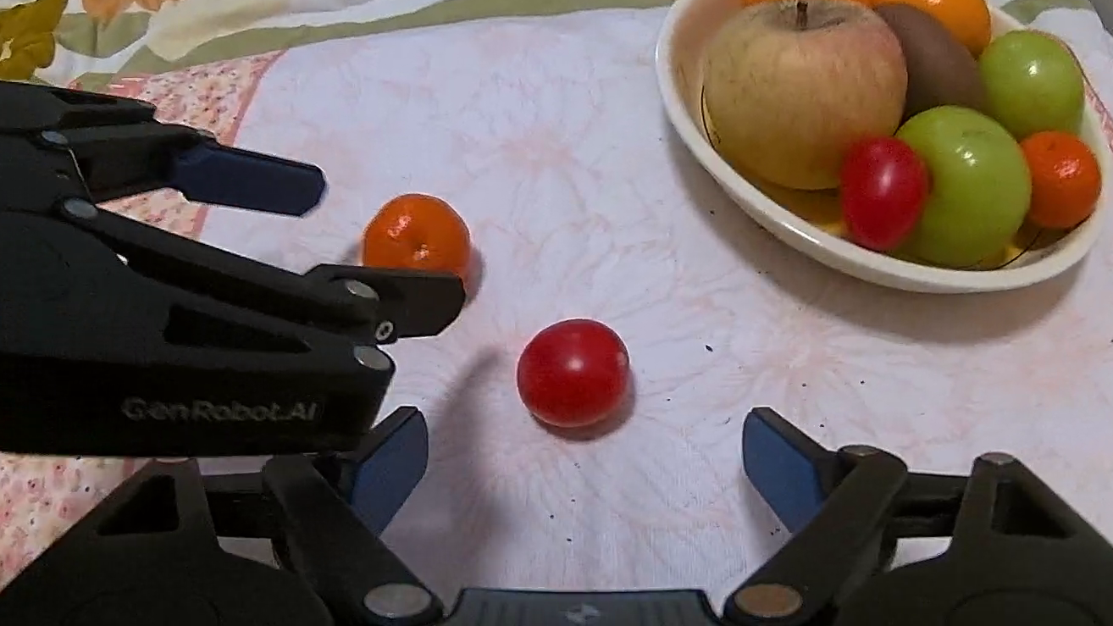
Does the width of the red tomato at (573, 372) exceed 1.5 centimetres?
yes
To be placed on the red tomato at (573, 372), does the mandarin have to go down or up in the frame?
down
